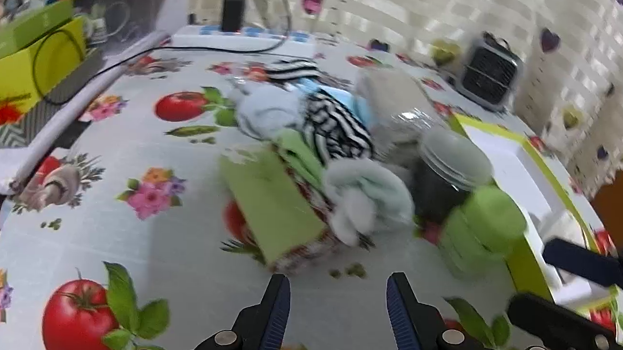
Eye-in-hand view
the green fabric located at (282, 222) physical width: 4 centimetres.
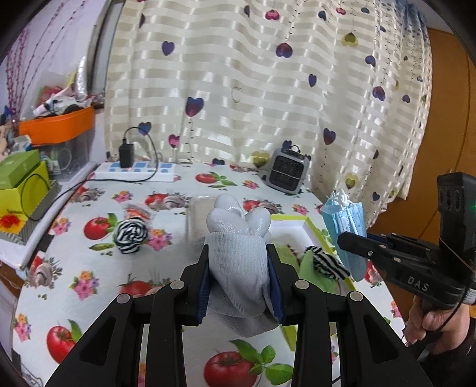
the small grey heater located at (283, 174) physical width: 13 centimetres.
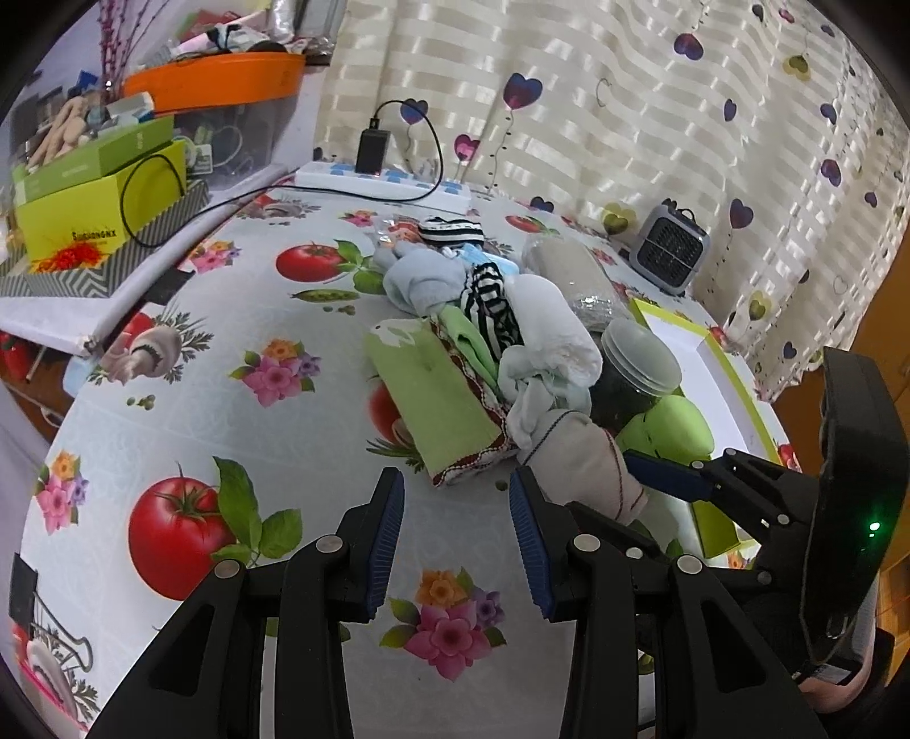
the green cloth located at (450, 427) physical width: 4 centimetres.
